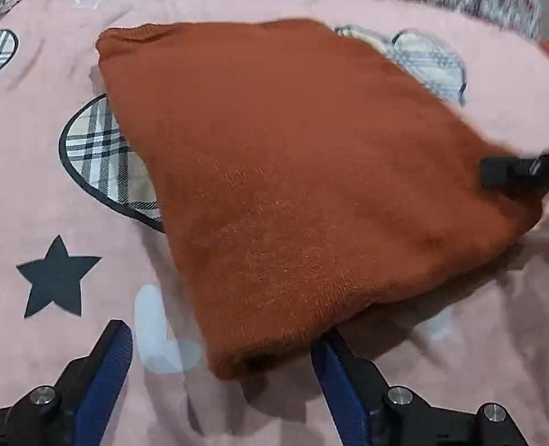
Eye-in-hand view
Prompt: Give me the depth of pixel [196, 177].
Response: Around 16.0 centimeters.

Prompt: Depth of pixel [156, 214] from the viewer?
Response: Around 18.3 centimeters.

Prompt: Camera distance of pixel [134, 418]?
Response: Around 11.6 centimeters.

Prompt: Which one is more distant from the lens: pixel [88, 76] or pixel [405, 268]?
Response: Pixel [88, 76].

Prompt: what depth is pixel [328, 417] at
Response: Around 13.2 centimeters.

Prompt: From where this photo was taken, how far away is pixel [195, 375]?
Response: Around 13.4 centimeters.

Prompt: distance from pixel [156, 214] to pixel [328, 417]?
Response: Around 13.5 centimeters.

